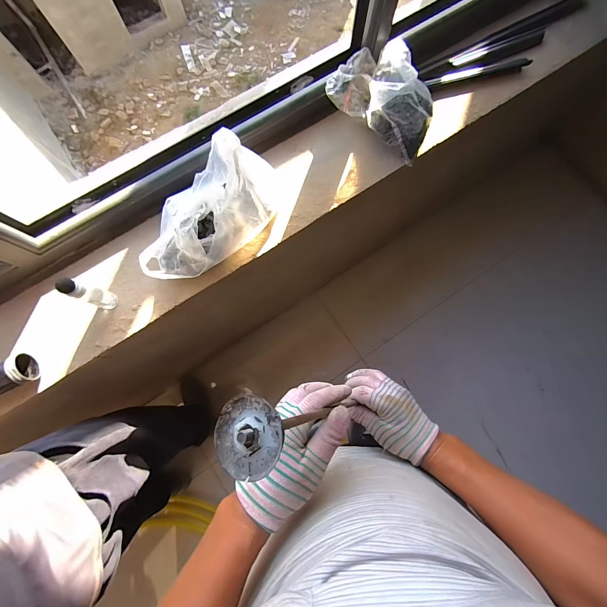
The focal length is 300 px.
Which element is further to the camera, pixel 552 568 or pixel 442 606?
pixel 552 568

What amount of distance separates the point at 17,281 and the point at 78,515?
0.469 m

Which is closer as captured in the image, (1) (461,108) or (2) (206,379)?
(1) (461,108)

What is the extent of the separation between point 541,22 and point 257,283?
4.185 ft

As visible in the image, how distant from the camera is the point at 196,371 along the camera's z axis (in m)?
1.355

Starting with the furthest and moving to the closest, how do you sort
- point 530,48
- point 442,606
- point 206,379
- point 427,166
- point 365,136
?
point 427,166
point 206,379
point 530,48
point 365,136
point 442,606

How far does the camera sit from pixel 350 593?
0.219 metres

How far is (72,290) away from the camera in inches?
20.49

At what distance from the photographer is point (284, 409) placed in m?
0.326

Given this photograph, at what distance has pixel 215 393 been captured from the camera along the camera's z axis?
1.393 meters

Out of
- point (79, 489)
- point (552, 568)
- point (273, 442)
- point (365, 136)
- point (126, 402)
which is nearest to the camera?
point (273, 442)

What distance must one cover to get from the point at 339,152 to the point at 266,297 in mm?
921

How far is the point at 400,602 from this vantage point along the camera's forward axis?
0.683ft

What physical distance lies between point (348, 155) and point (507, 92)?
43.6 cm

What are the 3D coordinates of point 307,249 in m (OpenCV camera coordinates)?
(0.018, -0.283, 1.551)

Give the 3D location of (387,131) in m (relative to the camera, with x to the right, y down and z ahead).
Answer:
(0.188, -0.386, 0.667)

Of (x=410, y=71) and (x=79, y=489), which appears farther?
(x=410, y=71)

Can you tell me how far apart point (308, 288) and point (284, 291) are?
0.426 feet

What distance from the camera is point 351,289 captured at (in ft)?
5.414

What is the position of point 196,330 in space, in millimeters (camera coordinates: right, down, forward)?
(-467, 116, 1293)

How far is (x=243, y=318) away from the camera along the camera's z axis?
4.803 feet

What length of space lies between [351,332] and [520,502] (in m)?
1.280

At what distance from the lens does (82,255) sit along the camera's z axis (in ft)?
2.124
